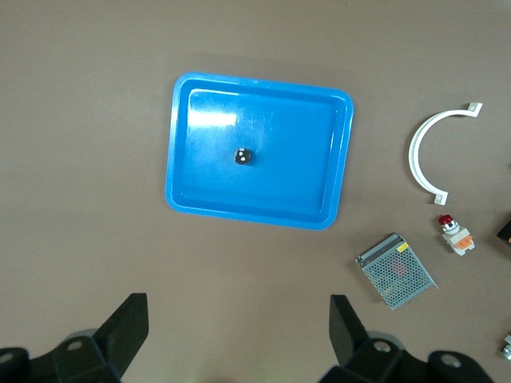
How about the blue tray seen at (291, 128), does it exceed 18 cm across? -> Yep.
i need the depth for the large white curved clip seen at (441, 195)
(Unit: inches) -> Looks like 23.2 in.
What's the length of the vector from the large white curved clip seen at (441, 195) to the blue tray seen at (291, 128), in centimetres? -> 31.5 cm
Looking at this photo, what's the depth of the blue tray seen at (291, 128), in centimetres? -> Somewhere near 59.9 cm.
